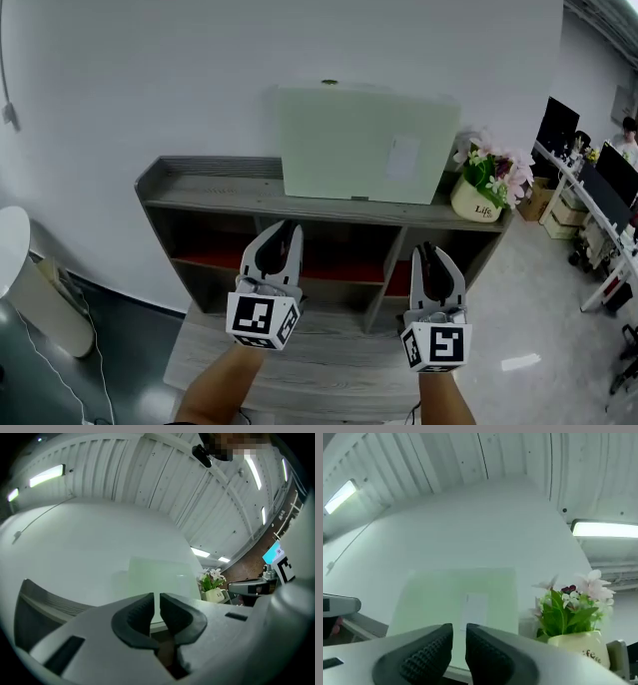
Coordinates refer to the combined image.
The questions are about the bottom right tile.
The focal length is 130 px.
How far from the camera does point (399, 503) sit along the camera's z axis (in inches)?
56.35

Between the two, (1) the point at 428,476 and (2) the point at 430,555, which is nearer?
(2) the point at 430,555

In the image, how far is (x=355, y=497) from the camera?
1299mm

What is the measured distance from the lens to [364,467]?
1052 mm

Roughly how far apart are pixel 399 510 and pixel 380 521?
9.97 inches

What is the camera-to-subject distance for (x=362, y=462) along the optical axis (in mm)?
999

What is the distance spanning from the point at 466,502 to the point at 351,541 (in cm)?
139.2

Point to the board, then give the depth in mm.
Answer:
(460, 594), 303 mm

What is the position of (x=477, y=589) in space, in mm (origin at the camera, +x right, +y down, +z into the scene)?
(-7, 76, 305)

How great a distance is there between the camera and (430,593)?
317 mm

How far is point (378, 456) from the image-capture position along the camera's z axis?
994 mm

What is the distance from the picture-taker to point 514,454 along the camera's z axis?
44.73 inches

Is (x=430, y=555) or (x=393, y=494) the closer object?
(x=430, y=555)

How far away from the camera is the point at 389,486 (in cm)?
130.4

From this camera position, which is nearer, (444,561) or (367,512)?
(444,561)

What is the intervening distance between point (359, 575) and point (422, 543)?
0.464m

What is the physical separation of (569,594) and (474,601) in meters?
0.196

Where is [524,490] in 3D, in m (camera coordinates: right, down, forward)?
(0.357, -0.538, 0.927)
